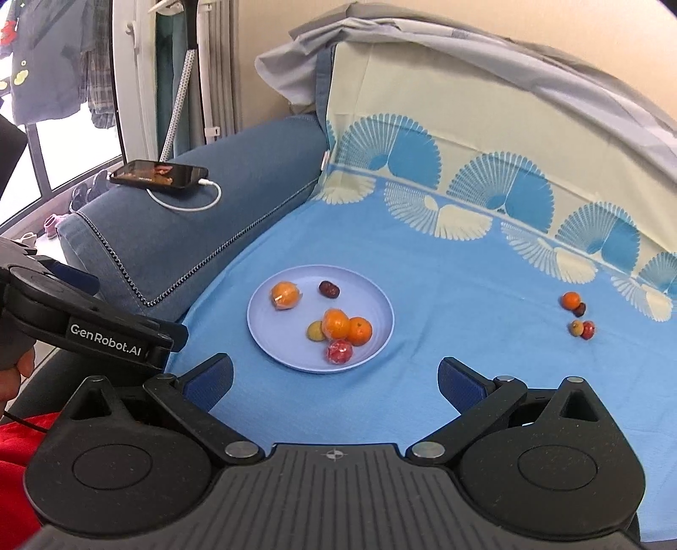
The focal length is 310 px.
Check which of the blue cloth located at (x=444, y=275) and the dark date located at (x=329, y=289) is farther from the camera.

The blue cloth

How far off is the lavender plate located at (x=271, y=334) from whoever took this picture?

41.5 centimetres

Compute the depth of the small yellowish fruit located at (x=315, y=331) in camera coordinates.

40.5 centimetres

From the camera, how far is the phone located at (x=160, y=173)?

41.3 centimetres

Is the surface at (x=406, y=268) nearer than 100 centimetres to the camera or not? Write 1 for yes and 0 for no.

1

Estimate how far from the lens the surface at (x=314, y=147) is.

71.3 centimetres

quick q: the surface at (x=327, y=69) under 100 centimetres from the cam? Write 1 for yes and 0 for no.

1

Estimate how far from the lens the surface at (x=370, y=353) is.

39.7 centimetres

